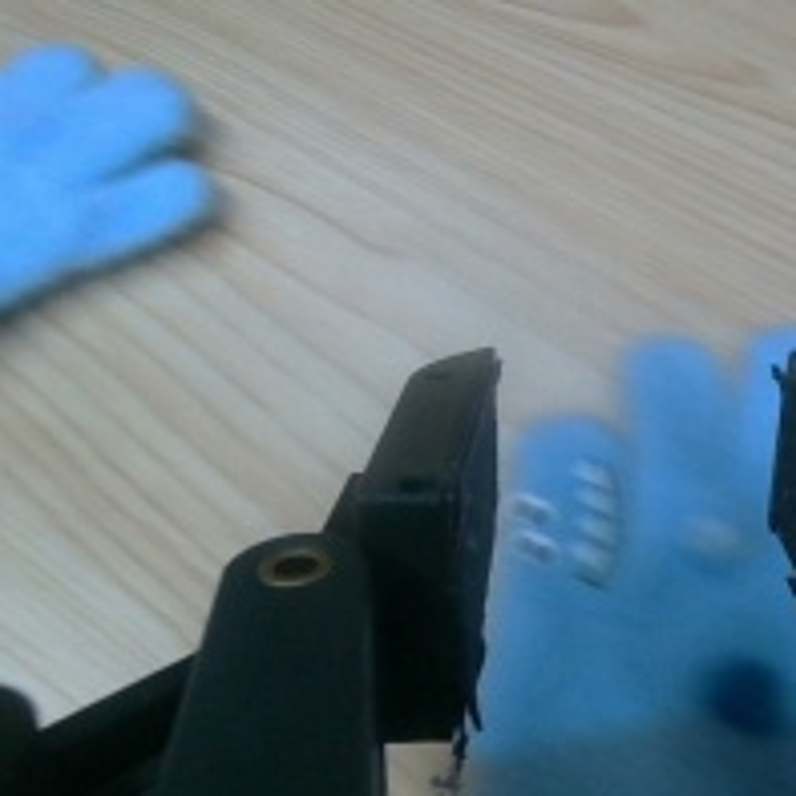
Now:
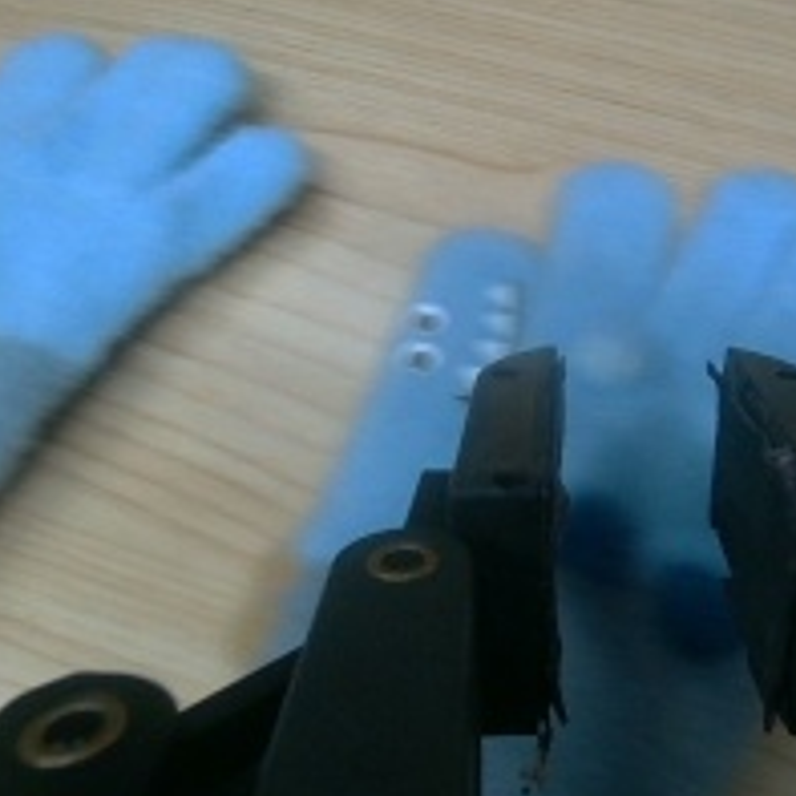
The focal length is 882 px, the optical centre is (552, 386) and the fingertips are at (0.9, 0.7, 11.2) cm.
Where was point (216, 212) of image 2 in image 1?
[122, 224]
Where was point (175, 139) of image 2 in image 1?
[115, 156]
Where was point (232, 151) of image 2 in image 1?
[155, 177]
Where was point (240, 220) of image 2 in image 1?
[140, 235]
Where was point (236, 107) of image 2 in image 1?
[173, 141]
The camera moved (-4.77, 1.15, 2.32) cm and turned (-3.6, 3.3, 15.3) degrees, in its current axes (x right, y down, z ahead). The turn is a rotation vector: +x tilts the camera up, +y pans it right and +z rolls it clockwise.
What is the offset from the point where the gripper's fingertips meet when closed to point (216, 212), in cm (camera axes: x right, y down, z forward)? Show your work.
Same point in image 1: (122, 224)
Lens distortion: small
Corrected for the turn = (122, 224) rotated by (3.6, -3.3, -15.3) degrees = (17, 292)
Disparity in x = 17 − 216 = -199 px
Pixels from centre = 17 − 552 = -535 px
Depth = (focal length × move right − pixels from centre × move ahead) ÷ disparity = (882 × (-4.77) − (-535) × 2.32) ÷ (-199) = (-4207.14 − (-1241.2)) ÷ (-199) = -2965.94 ÷ (-199) = 14.9 cm
Right of the camera = (x − centre x) × depth ÷ focal length = (216 − 552) × 14.9 ÷ 882 = -5.7 cm
Down from the camera = (y − centre y) × depth ÷ focal length = (212 − 386) × 14.9 ÷ 882 = -2.9 cm
From the fingertips = (right, down, depth) − fingertips = (-5.7, -2.9, 14.9) − (0.9, 0.7, 11.2) = (-6.6, -3.6, 3.7) cm
Between the fingers? no
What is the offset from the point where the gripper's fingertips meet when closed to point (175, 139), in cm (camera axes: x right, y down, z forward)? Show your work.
Same point in image 1: (115, 156)
Lens distortion: small
Corrected for the turn = (115, 156) rotated by (3.6, -3.3, -15.3) degrees = (-12, 225)
Disparity in x = -12 − 175 = -187 px
Pixels from centre = -12 − 552 = -564 px
Depth = (focal length × move right − pixels from centre × move ahead) ÷ disparity = (882 × (-4.77) − (-564) × 2.32) ÷ (-187) = (-4207.14 − (-1308.48)) ÷ (-187) = -2898.66 ÷ (-187) = 15.5 cm
Right of the camera = (x − centre x) × depth ÷ focal length = (175 − 552) × 15.5 ÷ 882 = -6.6 cm
Down from the camera = (y − centre y) × depth ÷ focal length = (139 − 386) × 15.5 ÷ 882 = -4.3 cm
From the fingertips = (right, down, depth) − fingertips = (-6.6, -4.3, 15.5) − (0.9, 0.7, 11.2) = (-7.5, -5.0, 4.3) cm
Between the fingers? no
